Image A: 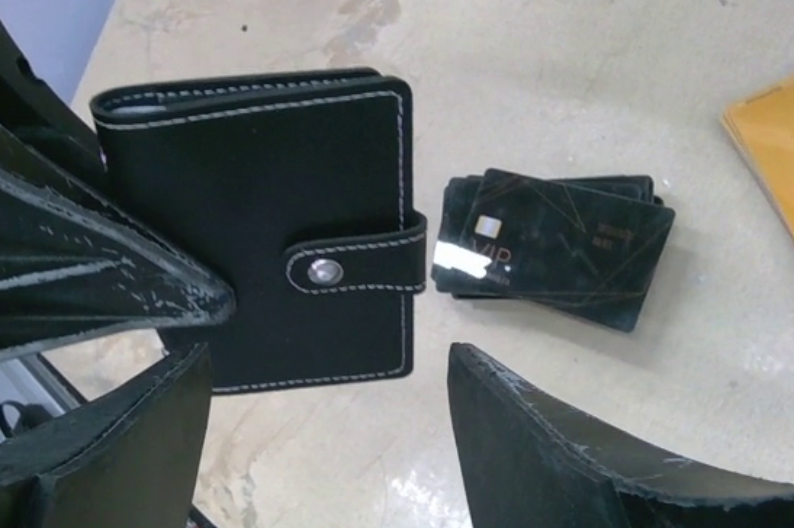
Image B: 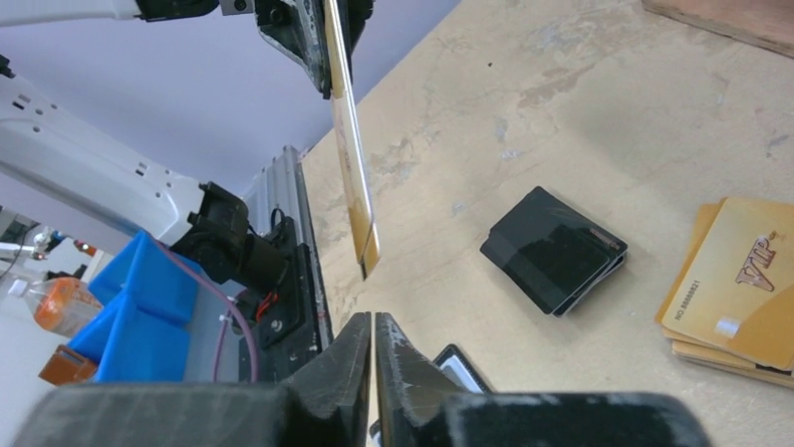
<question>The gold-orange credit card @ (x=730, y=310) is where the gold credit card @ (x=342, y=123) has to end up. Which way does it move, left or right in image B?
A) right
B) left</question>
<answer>A)</answer>
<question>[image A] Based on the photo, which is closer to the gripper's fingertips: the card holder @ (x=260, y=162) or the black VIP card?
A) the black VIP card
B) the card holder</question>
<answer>B)</answer>
